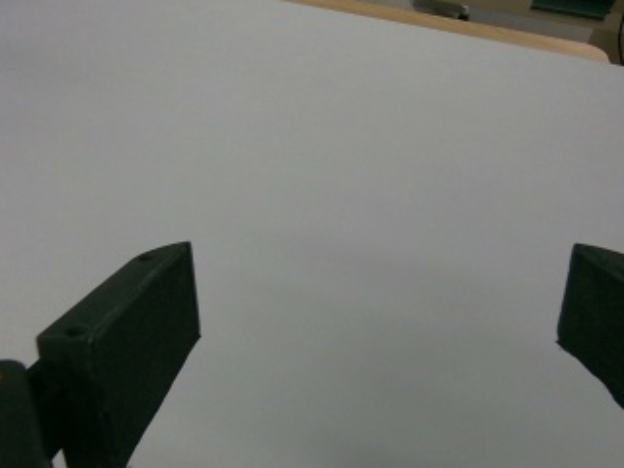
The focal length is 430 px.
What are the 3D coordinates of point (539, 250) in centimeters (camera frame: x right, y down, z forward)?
(11.6, 0.8, 20.9)

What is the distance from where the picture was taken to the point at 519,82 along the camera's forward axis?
0.332 meters

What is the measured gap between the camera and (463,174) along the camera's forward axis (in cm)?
24.8

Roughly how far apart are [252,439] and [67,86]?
0.894 feet

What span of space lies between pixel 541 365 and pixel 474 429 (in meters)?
0.042

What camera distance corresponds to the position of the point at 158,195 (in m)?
0.228

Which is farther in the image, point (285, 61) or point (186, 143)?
point (285, 61)

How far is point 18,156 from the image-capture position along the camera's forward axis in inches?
9.73

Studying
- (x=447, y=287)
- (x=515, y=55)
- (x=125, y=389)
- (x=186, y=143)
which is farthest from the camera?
(x=515, y=55)

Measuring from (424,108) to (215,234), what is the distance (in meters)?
0.179

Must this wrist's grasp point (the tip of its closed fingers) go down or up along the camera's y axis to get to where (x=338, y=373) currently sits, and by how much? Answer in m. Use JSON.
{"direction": "down", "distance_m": 0.047}

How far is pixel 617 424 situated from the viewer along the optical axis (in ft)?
0.494

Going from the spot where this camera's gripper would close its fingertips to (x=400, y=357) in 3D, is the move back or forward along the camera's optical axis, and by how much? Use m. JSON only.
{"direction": "forward", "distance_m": 0.056}

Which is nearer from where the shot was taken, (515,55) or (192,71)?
(192,71)

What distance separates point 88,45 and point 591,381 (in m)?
0.398

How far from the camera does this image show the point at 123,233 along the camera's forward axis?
210 millimetres

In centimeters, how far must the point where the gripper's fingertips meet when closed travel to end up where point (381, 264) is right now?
9.1

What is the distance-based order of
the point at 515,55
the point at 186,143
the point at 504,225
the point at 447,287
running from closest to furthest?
the point at 447,287 → the point at 504,225 → the point at 186,143 → the point at 515,55

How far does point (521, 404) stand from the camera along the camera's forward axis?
0.155 meters

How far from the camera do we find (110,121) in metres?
0.273

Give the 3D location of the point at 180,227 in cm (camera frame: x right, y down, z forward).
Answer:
(-6.4, -0.3, 21.3)

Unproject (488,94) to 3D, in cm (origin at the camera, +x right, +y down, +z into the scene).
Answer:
(13.6, -10.7, 31.6)

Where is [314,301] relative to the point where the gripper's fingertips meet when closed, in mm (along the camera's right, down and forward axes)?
(-15, 23, 74)

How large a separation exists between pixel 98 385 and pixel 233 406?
0.333 feet

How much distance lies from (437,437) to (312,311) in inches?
2.70

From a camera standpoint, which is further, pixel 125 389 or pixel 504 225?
pixel 504 225

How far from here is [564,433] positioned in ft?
0.486
